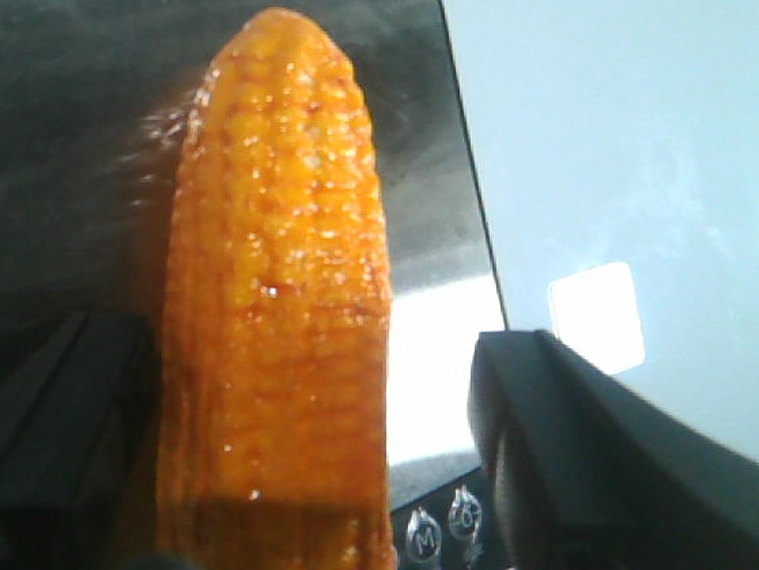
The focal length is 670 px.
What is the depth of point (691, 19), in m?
0.290
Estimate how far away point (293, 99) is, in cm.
11.5
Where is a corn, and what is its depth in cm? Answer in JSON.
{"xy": [274, 464], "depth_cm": 10.5}
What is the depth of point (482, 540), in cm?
18.9
